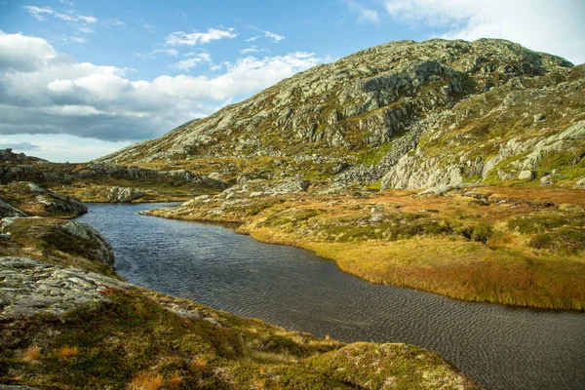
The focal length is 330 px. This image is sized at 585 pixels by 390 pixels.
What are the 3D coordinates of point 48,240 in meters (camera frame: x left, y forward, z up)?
(34.56, 46.19, -6.42)

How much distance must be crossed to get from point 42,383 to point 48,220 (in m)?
52.1

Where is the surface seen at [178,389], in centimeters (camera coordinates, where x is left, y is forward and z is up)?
(497, 1429, -852)

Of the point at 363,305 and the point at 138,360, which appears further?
the point at 363,305

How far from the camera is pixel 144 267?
57031 mm

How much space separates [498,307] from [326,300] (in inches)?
807

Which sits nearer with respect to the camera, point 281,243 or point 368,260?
point 368,260

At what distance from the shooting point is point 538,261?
154 ft

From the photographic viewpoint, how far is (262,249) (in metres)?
70.4

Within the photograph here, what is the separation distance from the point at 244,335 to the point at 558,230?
186ft

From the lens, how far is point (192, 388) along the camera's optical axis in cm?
1469

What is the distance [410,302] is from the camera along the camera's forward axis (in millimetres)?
40594

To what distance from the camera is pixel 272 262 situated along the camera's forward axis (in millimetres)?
59281

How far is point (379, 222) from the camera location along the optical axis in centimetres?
7450

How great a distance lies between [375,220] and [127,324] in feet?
211

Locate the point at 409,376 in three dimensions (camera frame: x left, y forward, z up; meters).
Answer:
(-6.07, 17.02, -9.48)

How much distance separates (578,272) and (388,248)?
26.3 metres

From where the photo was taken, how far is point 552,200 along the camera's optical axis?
73.3m

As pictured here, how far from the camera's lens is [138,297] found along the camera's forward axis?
2153cm

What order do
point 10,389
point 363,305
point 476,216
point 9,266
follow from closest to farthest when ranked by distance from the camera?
point 10,389, point 9,266, point 363,305, point 476,216

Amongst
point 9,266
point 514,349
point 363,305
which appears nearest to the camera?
point 9,266

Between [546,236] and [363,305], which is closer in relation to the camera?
[363,305]

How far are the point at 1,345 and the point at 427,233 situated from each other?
6494 centimetres
